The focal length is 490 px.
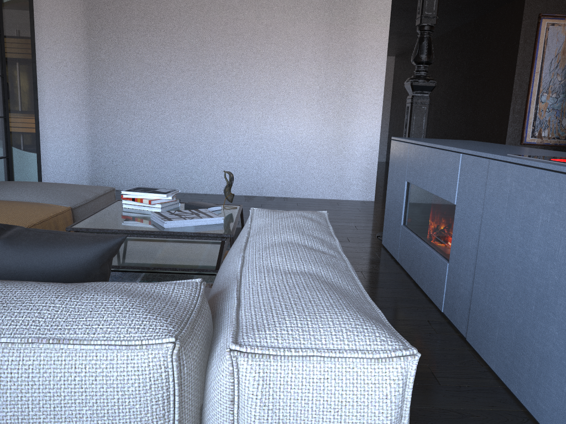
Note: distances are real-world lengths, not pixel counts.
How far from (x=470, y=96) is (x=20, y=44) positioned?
576cm

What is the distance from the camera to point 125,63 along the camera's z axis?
5531mm

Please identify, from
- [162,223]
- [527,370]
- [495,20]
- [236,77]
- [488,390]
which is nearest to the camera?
[527,370]

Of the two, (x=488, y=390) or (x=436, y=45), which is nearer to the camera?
(x=488, y=390)

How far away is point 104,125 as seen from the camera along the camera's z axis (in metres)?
5.66

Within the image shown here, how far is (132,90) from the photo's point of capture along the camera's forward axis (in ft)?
18.4

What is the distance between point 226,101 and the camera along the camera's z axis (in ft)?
18.5

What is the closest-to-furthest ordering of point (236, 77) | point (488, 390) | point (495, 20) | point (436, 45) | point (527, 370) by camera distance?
point (527, 370), point (488, 390), point (236, 77), point (495, 20), point (436, 45)

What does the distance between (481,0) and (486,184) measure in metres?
4.77

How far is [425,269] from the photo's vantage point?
109 inches

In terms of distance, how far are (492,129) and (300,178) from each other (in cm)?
253

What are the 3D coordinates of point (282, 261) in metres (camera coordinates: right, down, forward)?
(0.00, 0.10, 1.01)

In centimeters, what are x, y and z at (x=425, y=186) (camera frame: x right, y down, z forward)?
(82, -16, 282)

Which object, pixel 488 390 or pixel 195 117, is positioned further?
pixel 195 117

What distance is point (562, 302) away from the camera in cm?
149

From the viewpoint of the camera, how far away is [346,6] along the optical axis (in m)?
5.47

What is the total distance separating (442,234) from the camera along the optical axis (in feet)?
8.46

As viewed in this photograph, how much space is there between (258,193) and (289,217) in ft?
14.6

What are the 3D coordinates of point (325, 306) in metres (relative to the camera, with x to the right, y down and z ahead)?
(0.07, 0.14, 0.76)

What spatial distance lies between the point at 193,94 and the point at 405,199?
10.7 feet

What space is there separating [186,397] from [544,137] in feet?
20.1

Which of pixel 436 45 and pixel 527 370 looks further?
pixel 436 45

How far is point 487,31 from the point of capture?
21.2 ft
